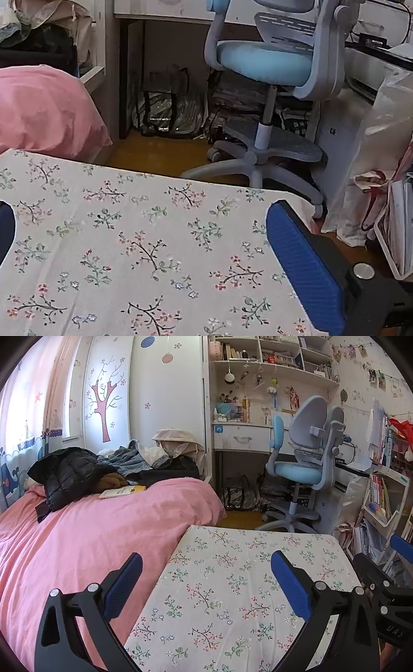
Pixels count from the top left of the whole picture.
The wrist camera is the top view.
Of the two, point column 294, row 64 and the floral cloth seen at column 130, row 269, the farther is point column 294, row 64.
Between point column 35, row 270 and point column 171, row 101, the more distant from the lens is point column 171, row 101.
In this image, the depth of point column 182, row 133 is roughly 58in.
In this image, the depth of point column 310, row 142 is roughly 48in.
